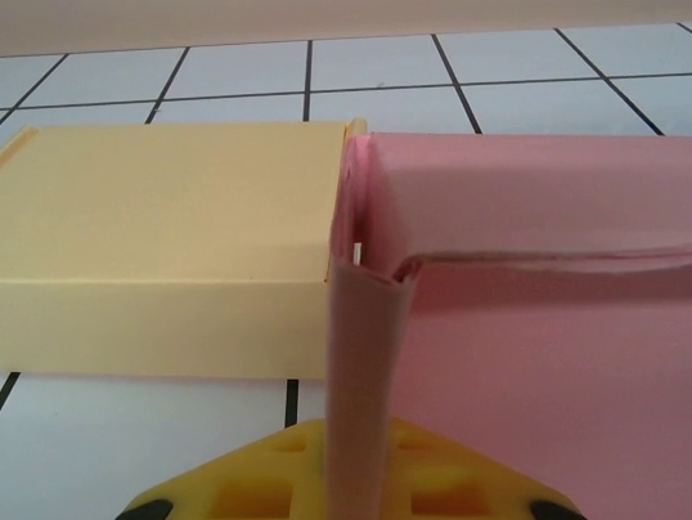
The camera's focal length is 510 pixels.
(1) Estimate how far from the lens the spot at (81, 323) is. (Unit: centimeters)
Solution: 16.0 cm
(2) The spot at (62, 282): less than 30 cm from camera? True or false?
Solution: true
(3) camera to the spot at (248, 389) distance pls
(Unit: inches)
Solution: 6.7 in
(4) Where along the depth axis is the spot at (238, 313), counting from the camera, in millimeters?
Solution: 154 mm
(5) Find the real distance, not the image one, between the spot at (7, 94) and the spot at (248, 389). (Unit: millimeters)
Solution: 324 mm
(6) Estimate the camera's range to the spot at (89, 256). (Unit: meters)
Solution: 0.159 m
